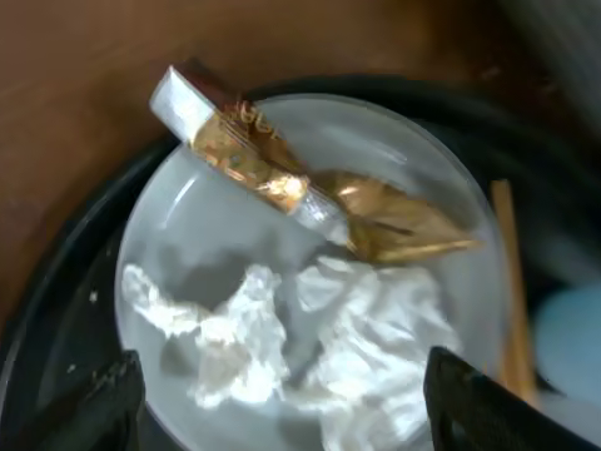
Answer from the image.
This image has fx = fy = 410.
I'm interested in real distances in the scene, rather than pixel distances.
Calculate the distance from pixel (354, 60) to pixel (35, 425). 23.1 cm
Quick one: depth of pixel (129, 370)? 8.6 cm
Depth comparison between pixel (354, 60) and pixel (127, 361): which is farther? pixel (354, 60)
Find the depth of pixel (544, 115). 24.3 cm
